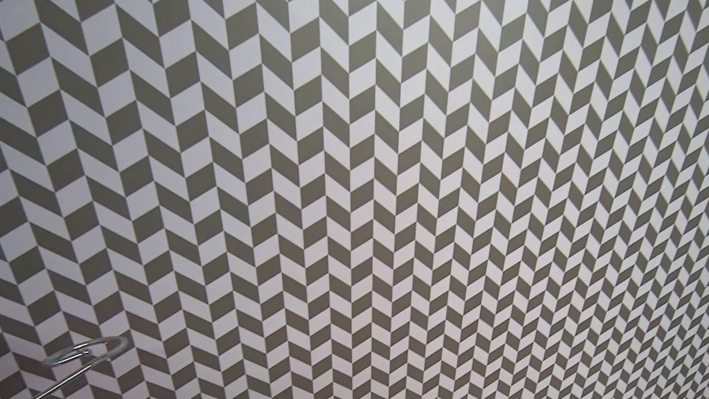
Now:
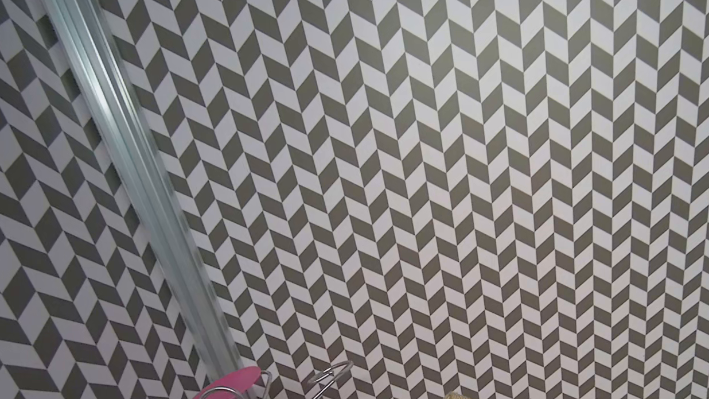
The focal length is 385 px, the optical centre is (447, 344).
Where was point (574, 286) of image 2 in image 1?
[430, 282]
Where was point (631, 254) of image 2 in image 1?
[488, 261]
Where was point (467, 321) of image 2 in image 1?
[306, 299]
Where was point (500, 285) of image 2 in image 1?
[350, 266]
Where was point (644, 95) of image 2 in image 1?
[521, 103]
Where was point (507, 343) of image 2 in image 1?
[351, 331]
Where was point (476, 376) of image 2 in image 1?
[311, 363]
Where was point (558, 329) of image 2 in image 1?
[410, 324]
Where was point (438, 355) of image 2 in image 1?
[264, 336]
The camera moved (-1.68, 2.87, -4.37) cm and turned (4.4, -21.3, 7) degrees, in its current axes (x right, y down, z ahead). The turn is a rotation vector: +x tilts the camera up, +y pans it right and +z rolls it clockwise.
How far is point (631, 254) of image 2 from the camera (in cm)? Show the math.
Match in image 1: (488, 261)
Lens distortion: small
With the camera's turn undone = (488, 261) rotated by (-4.4, 21.3, -7) degrees = (634, 270)
Parallax in y = 270 - 254 = 16 px
Pixels from centre = 270 - 344 = -74 px
Depth = (focal length · move down - pixels from centre · move ahead) / parallax = (385 · 2.87 - (-74) · (-4.37)) / 16 = (1104.95 - 323.38) / 16 = 781.57 / 16 = 48.8 cm
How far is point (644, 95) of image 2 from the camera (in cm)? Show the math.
Match in image 1: (521, 103)
Lens distortion: small, but non-square pixels can throw off triangulation
Depth by eye ≈ 42.5 cm
